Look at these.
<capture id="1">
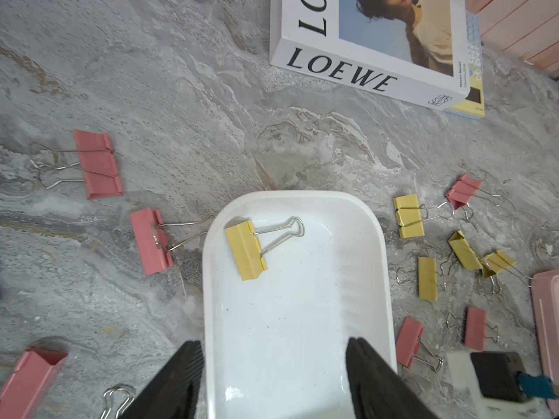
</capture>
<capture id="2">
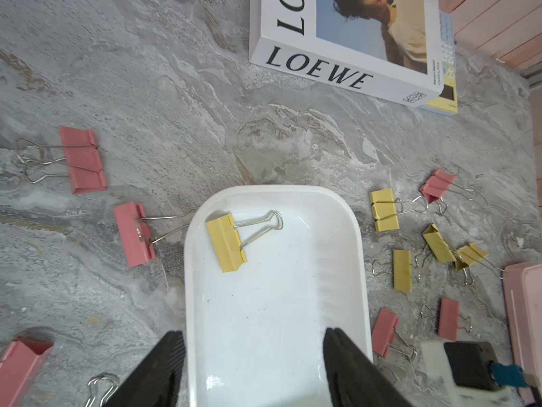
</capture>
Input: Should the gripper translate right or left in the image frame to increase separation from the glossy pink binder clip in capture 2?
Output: Right.
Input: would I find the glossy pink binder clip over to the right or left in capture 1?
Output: Left.
